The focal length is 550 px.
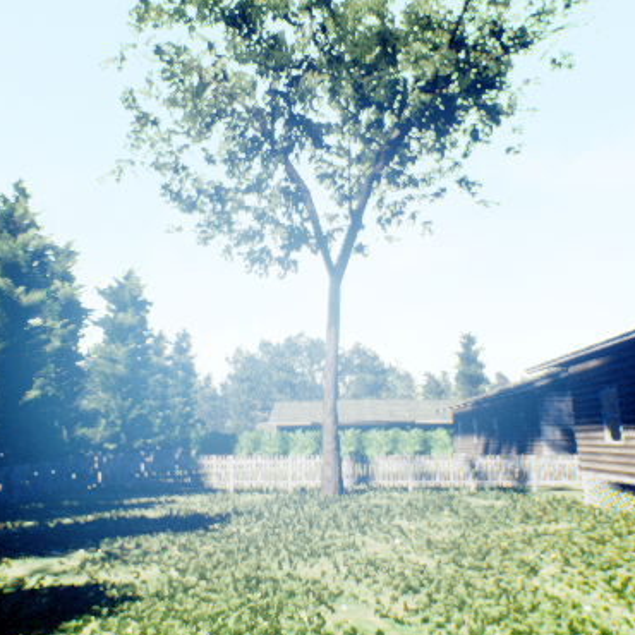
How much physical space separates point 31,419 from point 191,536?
1178 cm

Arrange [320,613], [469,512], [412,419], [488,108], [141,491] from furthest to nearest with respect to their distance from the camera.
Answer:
[412,419] > [488,108] > [141,491] > [469,512] > [320,613]

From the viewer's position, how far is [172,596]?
7.44m

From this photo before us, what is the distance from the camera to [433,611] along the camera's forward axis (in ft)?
22.3

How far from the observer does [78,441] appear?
28.1 meters

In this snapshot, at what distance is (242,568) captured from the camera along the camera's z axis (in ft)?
29.5

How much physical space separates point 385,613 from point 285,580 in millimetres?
2038

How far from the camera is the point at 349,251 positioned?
22779mm

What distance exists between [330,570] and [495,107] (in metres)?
23.6

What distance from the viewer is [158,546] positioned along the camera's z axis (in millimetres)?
10658

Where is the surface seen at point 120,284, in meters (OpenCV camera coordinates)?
(-13.93, -2.34, 37.97)

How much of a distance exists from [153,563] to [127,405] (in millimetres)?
28179

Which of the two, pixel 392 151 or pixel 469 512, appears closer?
pixel 469 512

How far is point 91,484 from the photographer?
76.0ft

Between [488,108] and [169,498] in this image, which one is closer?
[169,498]

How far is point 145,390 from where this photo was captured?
3663 cm

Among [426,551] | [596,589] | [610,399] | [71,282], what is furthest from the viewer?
[71,282]

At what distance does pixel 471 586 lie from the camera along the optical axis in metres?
8.09

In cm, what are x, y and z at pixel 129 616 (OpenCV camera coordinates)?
(-228, 360, 650)

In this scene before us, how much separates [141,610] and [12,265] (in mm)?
18485

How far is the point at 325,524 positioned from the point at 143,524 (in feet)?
15.0

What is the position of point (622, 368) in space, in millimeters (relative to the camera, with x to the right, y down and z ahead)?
(8346, 1399, 15571)
